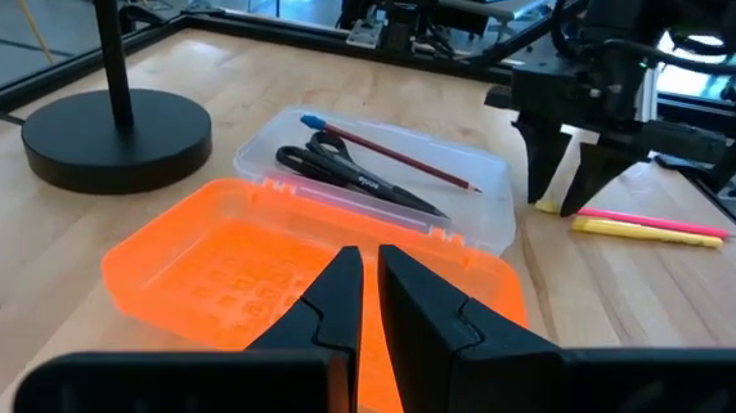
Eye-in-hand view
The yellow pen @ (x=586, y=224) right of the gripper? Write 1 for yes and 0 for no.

1

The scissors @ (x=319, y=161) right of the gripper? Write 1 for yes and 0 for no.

0

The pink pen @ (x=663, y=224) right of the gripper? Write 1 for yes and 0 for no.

1

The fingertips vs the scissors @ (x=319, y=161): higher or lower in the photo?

Lower

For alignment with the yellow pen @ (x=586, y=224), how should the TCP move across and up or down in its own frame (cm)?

21.4 centimeters to the right, then 9.9 centimeters down

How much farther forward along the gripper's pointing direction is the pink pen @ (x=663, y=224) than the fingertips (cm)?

Approximately 24.9 centimeters

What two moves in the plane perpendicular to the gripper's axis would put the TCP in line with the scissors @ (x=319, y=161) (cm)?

1.8 centimeters to the left, then 5.1 centimeters down

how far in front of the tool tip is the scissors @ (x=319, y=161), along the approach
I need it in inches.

Approximately 10.2 inches

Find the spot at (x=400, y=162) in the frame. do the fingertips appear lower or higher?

Lower

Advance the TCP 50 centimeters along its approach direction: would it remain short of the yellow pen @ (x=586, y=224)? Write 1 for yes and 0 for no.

0

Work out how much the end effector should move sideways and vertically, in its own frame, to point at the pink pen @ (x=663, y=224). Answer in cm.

29.8 centimeters to the right, then 10.8 centimeters down

